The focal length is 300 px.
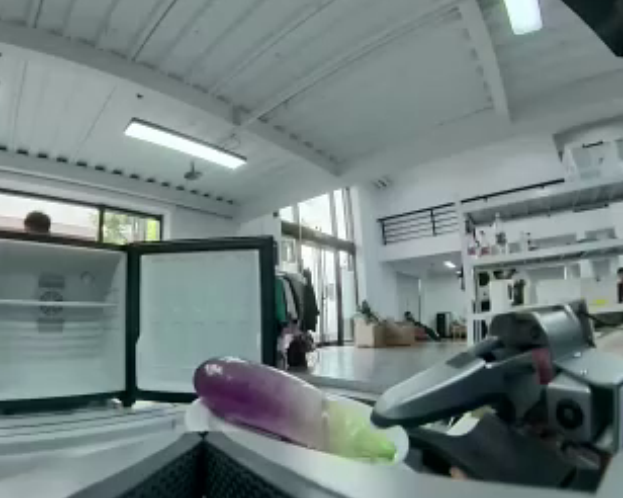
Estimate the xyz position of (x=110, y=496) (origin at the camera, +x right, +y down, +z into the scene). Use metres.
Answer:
(-0.042, 0.059, 0.046)

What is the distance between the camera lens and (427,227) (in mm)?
4989

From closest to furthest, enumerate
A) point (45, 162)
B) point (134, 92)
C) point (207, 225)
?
point (134, 92) → point (45, 162) → point (207, 225)

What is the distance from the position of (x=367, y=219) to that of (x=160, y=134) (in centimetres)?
385.6

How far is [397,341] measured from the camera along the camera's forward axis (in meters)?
5.84

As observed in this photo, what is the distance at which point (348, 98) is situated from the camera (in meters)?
2.77

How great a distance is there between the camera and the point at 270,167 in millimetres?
3771

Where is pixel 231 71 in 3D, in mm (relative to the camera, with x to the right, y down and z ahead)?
(-537, -1410, 2227)

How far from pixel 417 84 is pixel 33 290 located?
306.6 centimetres

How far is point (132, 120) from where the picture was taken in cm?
199.1

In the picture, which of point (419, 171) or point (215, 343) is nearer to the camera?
point (215, 343)

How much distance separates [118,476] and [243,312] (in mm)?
748

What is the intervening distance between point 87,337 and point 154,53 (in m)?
2.06

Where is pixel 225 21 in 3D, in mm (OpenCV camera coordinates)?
(-442, -1509, 1752)

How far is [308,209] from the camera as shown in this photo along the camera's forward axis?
532.6 cm

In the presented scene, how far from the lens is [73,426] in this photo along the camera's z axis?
0.49 meters

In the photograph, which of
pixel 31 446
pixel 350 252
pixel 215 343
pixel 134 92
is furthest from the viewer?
pixel 350 252

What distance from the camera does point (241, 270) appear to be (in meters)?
0.81

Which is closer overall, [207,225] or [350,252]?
[207,225]

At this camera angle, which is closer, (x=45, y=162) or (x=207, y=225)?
(x=45, y=162)

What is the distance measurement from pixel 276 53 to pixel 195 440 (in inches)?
100.19

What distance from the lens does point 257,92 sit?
8.261 feet

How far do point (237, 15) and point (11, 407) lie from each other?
7.657 ft
